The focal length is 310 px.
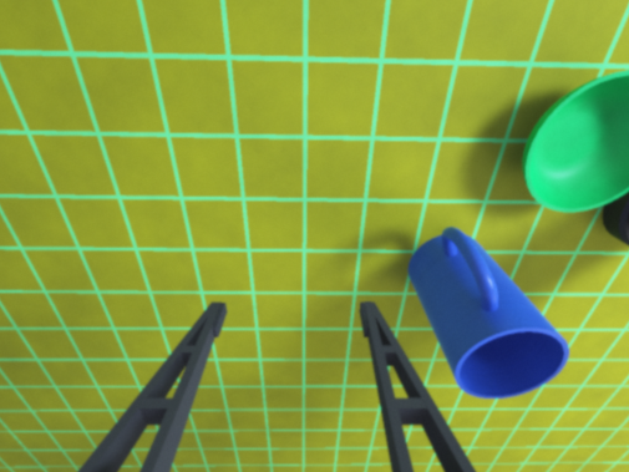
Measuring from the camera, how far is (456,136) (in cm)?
23.6

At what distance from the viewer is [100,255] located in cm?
28.6

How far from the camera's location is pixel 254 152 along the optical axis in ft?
0.786

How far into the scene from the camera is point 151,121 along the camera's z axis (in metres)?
0.227

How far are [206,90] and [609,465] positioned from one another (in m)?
0.801

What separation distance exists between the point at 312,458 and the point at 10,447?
1.469 feet

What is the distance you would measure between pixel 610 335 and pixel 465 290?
0.904ft

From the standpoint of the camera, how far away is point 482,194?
261 millimetres

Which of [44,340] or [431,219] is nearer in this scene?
[431,219]

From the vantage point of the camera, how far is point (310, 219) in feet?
0.888

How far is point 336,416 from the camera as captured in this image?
42.8cm

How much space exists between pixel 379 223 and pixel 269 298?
0.134m

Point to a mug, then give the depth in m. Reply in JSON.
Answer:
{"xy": [485, 320], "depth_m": 0.196}

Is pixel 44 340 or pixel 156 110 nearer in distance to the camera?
pixel 156 110

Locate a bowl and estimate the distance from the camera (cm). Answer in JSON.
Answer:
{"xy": [583, 146], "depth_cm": 23.7}

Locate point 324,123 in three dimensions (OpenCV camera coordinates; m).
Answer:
(0.007, -0.084, 0.230)

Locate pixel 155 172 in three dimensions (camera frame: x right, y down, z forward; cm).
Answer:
(-12.7, -5.1, 24.6)

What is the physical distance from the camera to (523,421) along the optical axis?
1.450ft

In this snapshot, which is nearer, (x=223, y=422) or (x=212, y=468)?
(x=223, y=422)
